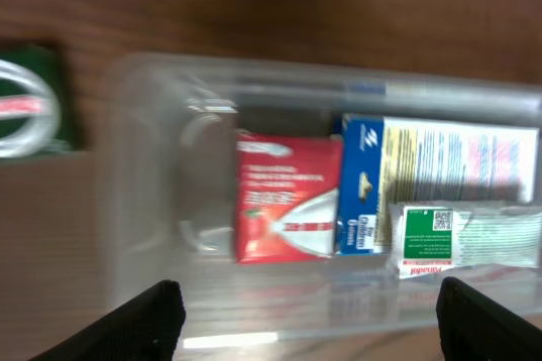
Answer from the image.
left or right of the jaws: the dark green Zam-Buk box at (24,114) -> left
How far must the jaws travel forward to reach the level of the dark green Zam-Buk box? Say it as you would aloud. -> eleven centimetres
